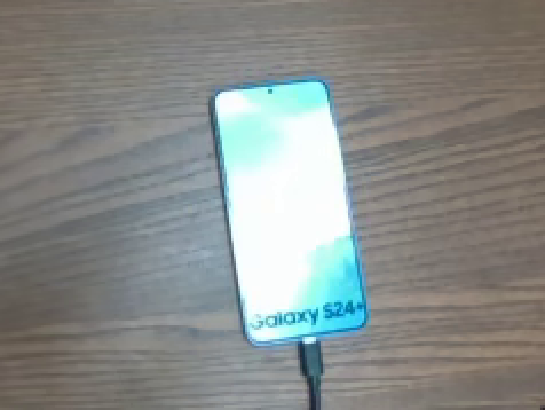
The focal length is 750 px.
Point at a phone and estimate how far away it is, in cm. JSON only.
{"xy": [282, 166], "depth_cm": 46.1}
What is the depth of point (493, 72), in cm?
49.2
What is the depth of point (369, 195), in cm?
47.1
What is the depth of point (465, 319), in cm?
46.3
